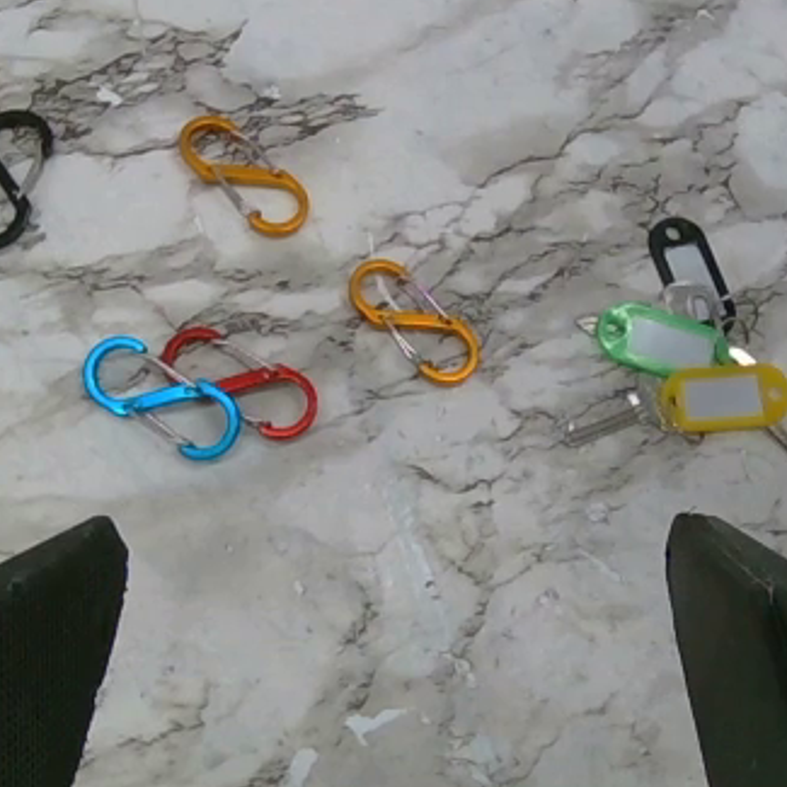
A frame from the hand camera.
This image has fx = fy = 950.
Pick the one farther from the gripper's fingertips: the yellow-tagged key at (705, 395) or the black clip at (15, 117)? Return JSON.
Answer: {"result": "black clip"}
In the frame, are the gripper jaws left or right of the orange clip at (265, 175)? Return JSON.
Answer: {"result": "right"}
To be placed on the orange clip at (265, 175), does the yellow-tagged key at (705, 395) have to go down or up in the frame? Return JSON.
Answer: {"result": "up"}
From the viewpoint of the camera, is the green-tagged key at (652, 340) to the right or left of the black clip at (15, 117)? Return JSON.
Answer: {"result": "right"}
Moving the green-tagged key at (652, 340) toward the orange clip at (265, 175): up or down, as seen in the picture? Return JSON.
Answer: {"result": "up"}
